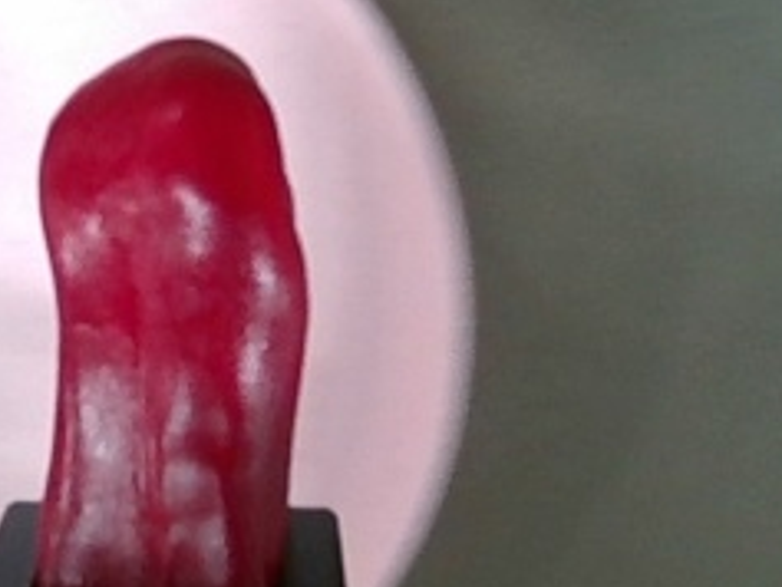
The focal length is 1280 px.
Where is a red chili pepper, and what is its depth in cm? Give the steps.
Pixel: (166, 216)
Endpoints: (51, 479), (286, 486)
Size in pixels = √((286 − 51)² + (486 − 479)²) = 235 px
True size ≈ 2.4 cm
Distance from the camera = focal length × true size ÷ size in pixels = 1280 × 2.4 ÷ 235 = 13.1 cm
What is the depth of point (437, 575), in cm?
24.7
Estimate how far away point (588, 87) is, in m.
0.221
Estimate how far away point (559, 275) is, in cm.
23.0
